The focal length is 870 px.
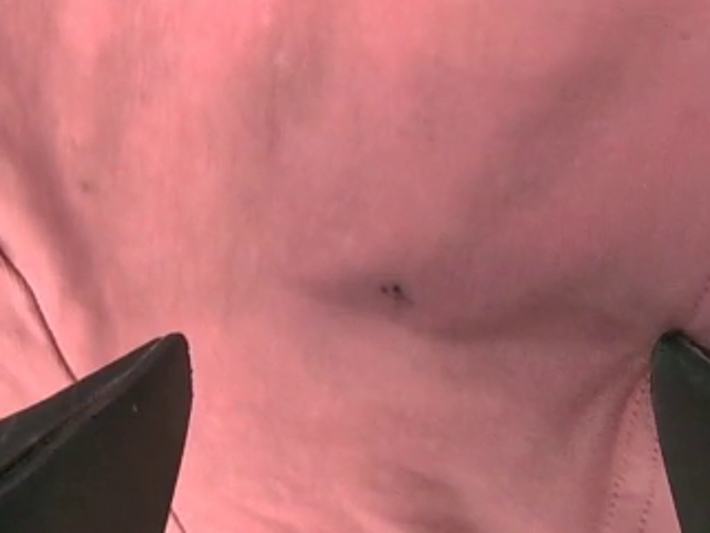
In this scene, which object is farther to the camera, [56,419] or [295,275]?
[295,275]

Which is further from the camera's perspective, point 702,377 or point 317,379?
point 317,379

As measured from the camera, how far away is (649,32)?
121 millimetres

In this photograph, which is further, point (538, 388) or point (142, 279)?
point (142, 279)

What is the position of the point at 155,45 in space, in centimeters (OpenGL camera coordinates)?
(-3.6, 4.1, -16.3)

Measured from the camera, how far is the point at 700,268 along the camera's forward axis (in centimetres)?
12.9

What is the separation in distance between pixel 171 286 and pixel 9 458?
0.088 metres

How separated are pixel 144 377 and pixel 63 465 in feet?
0.094

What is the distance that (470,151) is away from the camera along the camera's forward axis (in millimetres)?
137

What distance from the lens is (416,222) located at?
144 mm

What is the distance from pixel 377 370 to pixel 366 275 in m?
0.019

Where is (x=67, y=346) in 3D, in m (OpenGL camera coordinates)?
(-0.064, -0.018, -0.202)

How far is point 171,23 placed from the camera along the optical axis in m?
0.160

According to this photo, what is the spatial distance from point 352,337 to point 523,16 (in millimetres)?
65

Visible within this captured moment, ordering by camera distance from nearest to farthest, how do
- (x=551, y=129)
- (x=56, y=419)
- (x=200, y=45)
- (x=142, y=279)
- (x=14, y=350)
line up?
(x=56, y=419) < (x=551, y=129) < (x=200, y=45) < (x=142, y=279) < (x=14, y=350)

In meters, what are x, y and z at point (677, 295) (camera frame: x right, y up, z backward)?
(0.051, -0.004, -0.133)

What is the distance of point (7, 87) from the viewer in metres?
0.185

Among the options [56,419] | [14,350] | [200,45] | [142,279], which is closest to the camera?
[56,419]

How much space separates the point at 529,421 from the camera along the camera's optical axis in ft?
0.498

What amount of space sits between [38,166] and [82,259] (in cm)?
2.1

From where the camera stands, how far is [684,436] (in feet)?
0.420

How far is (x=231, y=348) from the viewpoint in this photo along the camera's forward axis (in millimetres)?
176

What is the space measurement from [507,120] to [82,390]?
73 millimetres
